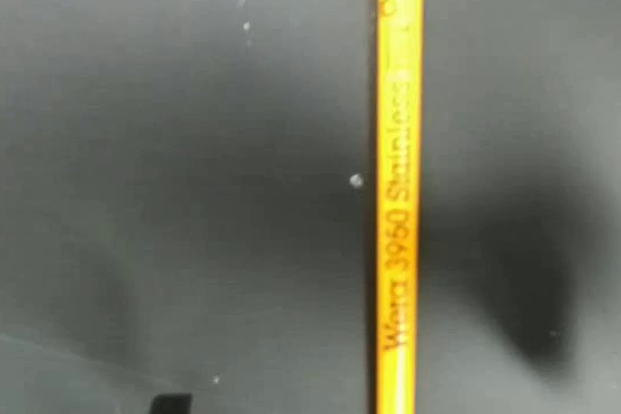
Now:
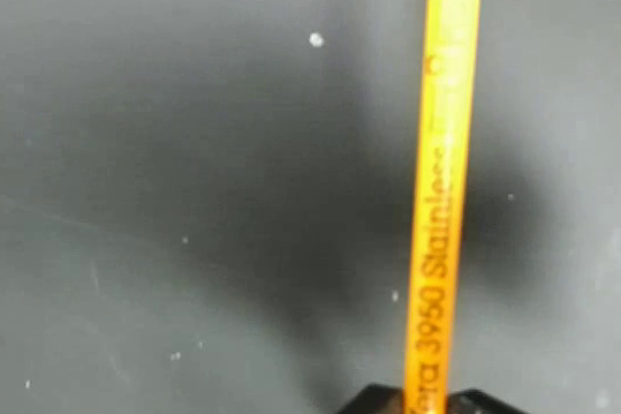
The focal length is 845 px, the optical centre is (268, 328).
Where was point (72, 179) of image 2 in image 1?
[96, 319]
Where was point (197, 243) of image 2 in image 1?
[229, 382]
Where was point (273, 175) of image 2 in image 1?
[310, 313]
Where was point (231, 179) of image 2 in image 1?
[265, 317]
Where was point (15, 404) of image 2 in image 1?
out of view
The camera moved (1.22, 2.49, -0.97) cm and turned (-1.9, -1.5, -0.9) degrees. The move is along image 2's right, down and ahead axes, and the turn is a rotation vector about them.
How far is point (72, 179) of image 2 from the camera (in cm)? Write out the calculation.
Same point in image 1: (96, 319)
Lens distortion: small
Corrected for the turn = (96, 319) rotated by (1.9, 1.5, 0.9) degrees = (119, 289)
Parallax in y = 289 − 179 = 110 px
Pixels from centre = 289 − 328 = -39 px
Depth = (focal length × move down − pixels from centre × move ahead) ÷ parallax = (845 × 2.49 − (-39) × (-0.97)) ÷ 110 = (2104.05 − 37.83) ÷ 110 = 2066.22 ÷ 110 = 18.8 cm
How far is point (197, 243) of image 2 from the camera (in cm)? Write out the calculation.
Same point in image 1: (229, 382)
Lens distortion: small
Corrected for the turn = (229, 382) rotated by (1.9, 1.5, 0.9) degrees = (251, 353)
Parallax in y = 353 − 243 = 110 px
Pixels from centre = 353 − 328 = 25 px
Depth = (focal length × move down − pixels from centre × move ahead) ÷ parallax = (845 × 2.49 − 25 × (-0.97)) ÷ 110 = (2104.05 − (-24.25)) ÷ 110 = 2128.3 ÷ 110 = 19.3 cm
